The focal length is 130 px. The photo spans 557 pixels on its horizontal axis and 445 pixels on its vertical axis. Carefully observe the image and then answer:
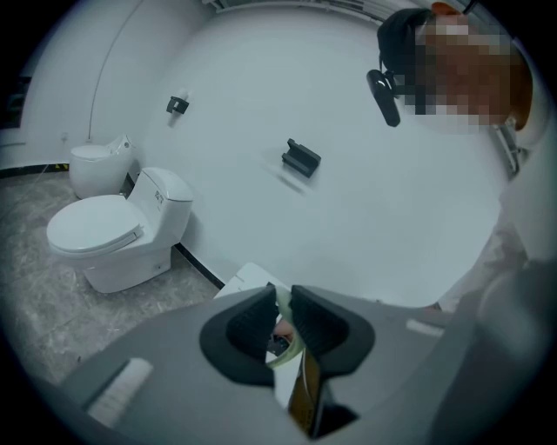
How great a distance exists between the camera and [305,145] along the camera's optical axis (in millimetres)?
606

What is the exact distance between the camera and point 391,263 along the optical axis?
0.602 m

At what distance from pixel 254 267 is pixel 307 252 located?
11.64 inches

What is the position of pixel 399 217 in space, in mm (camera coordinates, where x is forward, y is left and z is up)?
(555, -611, 25)

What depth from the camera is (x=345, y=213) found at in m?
0.622

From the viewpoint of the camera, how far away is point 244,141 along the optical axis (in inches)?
26.40

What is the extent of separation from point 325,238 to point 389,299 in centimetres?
62.2

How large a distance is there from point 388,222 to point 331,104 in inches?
27.12

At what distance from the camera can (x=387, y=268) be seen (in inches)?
24.08

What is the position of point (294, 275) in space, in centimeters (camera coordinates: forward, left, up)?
(74.7, -7.2, -32.1)

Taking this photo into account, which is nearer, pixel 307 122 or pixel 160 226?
pixel 160 226

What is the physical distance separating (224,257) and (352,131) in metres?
1.073

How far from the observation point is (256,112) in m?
0.623

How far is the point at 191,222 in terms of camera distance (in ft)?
2.835

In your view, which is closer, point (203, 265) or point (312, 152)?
point (312, 152)

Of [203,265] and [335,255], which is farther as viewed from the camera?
[203,265]

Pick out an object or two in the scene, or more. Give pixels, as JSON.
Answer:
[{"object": "handle", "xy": [289, 344]}]

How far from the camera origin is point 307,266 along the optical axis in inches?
28.29
